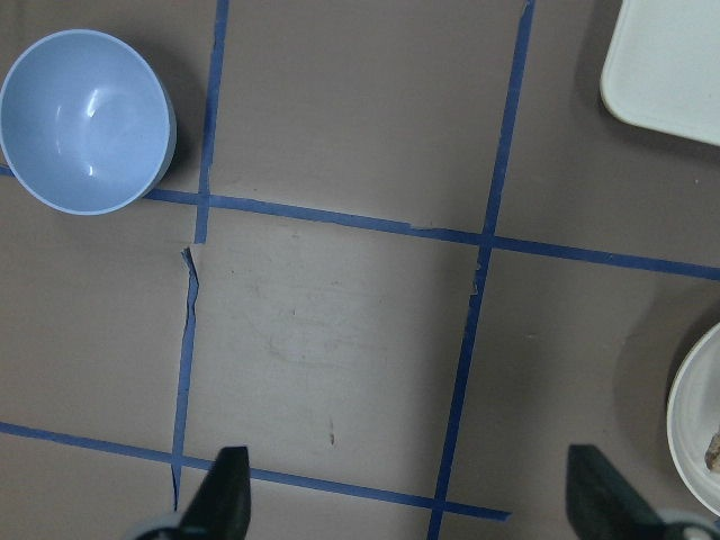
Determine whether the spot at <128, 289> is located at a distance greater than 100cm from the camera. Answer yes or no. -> no
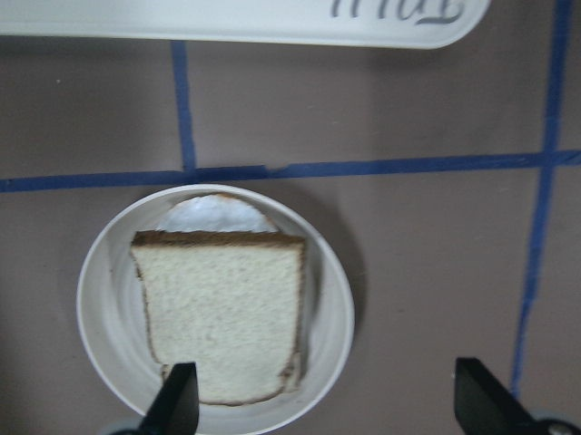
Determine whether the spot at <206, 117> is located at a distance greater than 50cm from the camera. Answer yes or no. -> no
